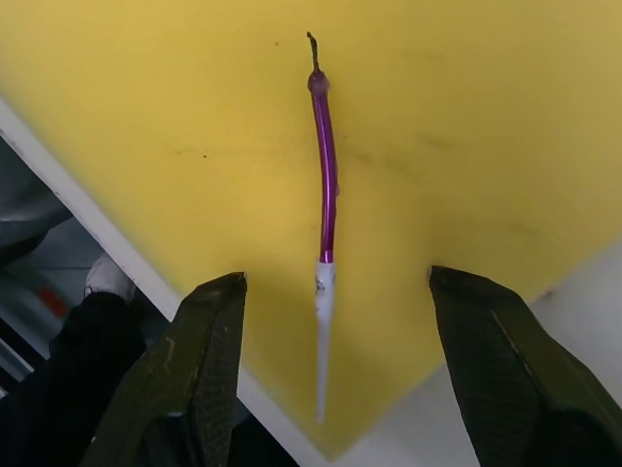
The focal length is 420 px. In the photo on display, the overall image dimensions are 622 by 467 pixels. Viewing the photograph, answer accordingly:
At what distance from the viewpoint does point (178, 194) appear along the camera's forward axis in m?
0.102

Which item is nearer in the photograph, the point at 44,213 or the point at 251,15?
the point at 251,15

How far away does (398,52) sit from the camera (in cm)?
8.9

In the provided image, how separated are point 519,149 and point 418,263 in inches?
1.32

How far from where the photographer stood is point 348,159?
95mm

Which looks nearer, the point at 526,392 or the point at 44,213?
the point at 526,392

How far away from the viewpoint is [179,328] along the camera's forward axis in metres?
0.073

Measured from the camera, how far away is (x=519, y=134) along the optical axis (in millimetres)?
90

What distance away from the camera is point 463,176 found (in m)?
0.093

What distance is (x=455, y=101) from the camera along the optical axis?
0.295 ft

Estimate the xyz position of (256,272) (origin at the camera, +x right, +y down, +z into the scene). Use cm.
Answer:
(-1.4, 1.0, 10.4)

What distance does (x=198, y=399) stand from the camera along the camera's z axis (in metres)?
0.061

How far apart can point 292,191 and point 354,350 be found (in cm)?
4.4

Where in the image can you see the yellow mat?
[475,113]

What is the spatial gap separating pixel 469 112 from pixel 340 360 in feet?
0.221

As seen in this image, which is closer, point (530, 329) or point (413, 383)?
point (530, 329)

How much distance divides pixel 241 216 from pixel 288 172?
16 millimetres

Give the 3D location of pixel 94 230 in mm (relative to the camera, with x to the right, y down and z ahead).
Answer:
(-59, -1, 112)
